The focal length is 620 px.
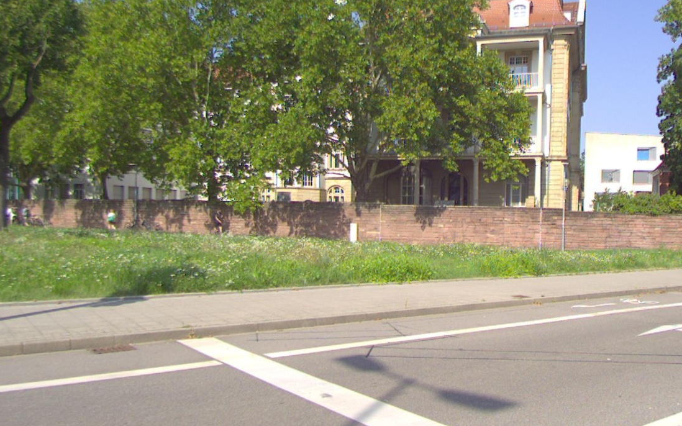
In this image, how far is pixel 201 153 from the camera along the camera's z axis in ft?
125

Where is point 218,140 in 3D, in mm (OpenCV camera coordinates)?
(-7420, -4273, 39144)

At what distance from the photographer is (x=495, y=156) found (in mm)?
34003

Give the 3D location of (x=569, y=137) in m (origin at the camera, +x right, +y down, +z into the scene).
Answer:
(19.39, -6.17, 50.78)

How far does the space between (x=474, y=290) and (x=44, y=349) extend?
8380 mm

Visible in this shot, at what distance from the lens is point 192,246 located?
60.1ft

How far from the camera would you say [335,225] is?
37.3 m

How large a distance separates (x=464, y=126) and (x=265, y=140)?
12.0 m

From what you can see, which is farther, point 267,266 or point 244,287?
point 267,266

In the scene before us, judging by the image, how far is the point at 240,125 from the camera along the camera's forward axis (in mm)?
35287

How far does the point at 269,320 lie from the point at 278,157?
29.8 m

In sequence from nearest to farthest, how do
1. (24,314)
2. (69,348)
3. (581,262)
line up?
(69,348) → (24,314) → (581,262)

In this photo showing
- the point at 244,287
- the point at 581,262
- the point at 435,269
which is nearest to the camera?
the point at 244,287

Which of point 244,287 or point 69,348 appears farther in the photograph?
point 244,287

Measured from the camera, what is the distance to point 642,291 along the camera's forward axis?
589 inches

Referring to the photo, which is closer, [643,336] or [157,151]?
[643,336]

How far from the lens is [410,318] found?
10.4m

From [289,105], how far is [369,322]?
76.4ft

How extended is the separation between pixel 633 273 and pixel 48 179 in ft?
187

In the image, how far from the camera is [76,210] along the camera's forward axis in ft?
160

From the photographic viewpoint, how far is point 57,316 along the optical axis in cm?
928

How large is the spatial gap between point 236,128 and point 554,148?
921 inches

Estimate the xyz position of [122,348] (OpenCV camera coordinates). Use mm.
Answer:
(-2735, 1649, 8083)
